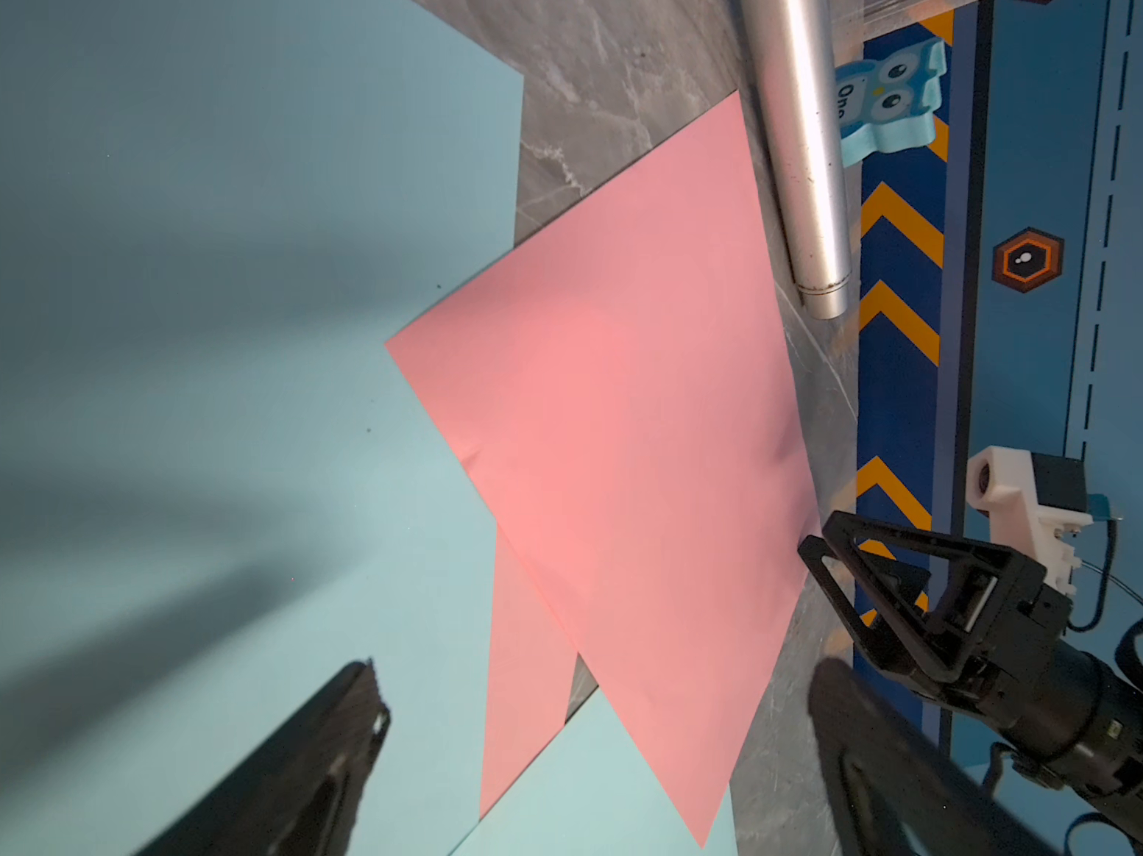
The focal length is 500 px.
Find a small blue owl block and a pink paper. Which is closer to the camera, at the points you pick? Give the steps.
Small blue owl block: at (886, 94), depth ≈ 25.5 cm
Pink paper: at (533, 651), depth ≈ 16.2 cm
Depths: 16.2 < 25.5
Closer: pink paper
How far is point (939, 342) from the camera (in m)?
0.454
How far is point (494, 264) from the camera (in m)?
0.141
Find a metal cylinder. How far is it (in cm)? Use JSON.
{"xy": [798, 112], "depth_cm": 23.5}
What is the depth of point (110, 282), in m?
0.083
